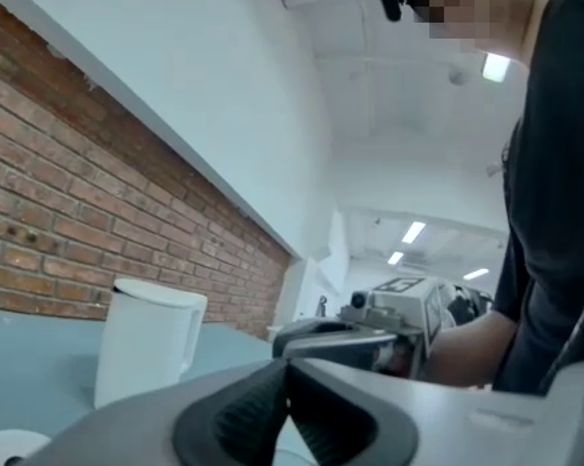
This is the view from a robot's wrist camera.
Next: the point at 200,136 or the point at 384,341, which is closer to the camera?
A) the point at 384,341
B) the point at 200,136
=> A)
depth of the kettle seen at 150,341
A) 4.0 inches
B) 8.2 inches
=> B)
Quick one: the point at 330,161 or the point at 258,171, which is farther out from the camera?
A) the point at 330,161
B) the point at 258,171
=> A)
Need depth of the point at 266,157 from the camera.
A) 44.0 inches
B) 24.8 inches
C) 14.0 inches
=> A)
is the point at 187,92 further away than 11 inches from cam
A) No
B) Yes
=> B)
